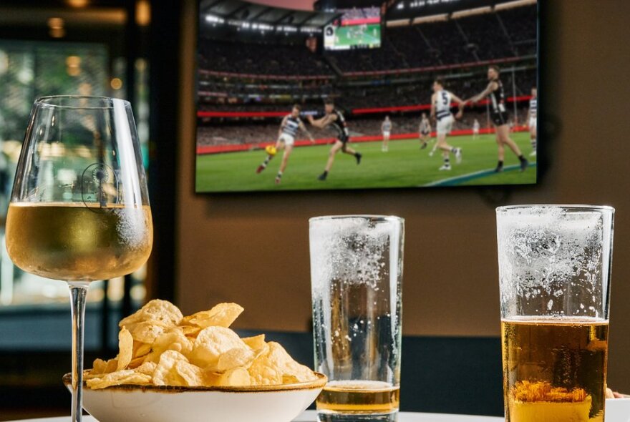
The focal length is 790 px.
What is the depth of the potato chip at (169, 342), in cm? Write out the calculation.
Endpoints: (152, 344), (193, 344)
Real size ~ 4.5 cm
Size in pixels = 193 - 152 = 41 px
Distance = focal length * real size / size in pixels = 790 * 4.5 / 41 = 86.7 cm
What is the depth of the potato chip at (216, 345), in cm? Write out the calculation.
Endpoints: (192, 348), (249, 348)
Real size ~ 6.2 cm
Size in pixels = 249 - 192 = 57 px
Distance = focal length * real size / size in pixels = 790 * 6.2 / 57 = 85.9 cm
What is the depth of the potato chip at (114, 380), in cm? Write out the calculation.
Endpoints: (85, 381), (151, 376)
Real size ~ 6.6 cm
Size in pixels = sqrt((151 - 85)**2 + (381 - 376)**2) = 66 px
Distance = focal length * real size / size in pixels = 790 * 6.6 / 66 = 79.0 cm
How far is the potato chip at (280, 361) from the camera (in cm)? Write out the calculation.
Endpoints: (248, 373), (314, 373)
Real size ~ 7.1 cm
Size in pixels = 314 - 248 = 66 px
Distance = focal length * real size / size in pixels = 790 * 7.1 / 66 = 85.0 cm
